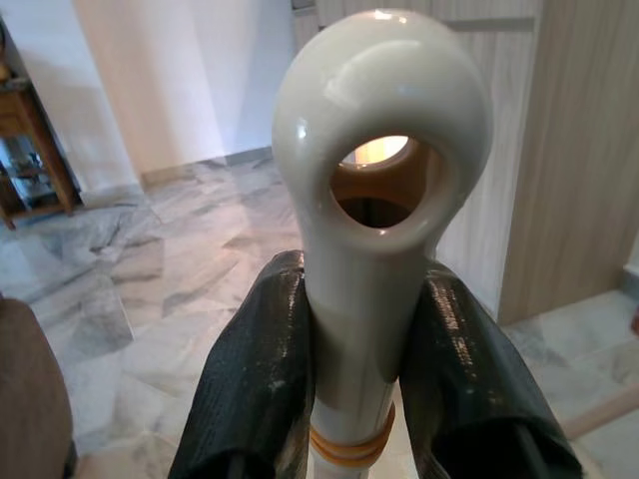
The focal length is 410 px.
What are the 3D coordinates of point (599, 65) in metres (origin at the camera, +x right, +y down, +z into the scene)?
(0.547, -0.346, 0.816)

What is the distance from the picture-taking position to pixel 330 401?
0.287 feet

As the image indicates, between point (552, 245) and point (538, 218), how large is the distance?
0.12 meters

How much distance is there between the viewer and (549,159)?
88.1cm

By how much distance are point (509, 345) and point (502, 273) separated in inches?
41.27

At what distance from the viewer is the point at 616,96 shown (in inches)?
33.79

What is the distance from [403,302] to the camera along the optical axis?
0.07 meters

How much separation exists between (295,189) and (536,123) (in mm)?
919

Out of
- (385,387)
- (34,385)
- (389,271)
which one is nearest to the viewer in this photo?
(389,271)

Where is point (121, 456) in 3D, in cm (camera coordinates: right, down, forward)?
(-45.9, 49.1, 90.9)

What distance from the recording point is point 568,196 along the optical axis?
95.2 cm

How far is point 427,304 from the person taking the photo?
0.242 ft

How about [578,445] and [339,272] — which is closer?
[339,272]

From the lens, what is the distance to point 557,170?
90.3cm

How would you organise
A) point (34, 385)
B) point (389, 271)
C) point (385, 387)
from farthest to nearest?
1. point (34, 385)
2. point (385, 387)
3. point (389, 271)

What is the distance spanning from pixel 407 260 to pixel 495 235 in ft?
3.44

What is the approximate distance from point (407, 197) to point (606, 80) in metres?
1.00

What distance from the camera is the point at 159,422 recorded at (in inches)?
38.39

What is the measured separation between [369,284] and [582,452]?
0.99 metres

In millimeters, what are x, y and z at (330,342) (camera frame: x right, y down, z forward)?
(1, 19, 74)

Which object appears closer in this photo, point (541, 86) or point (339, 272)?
point (339, 272)

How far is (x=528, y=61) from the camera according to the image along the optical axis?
31.66 inches

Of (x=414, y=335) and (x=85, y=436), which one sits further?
(x=85, y=436)
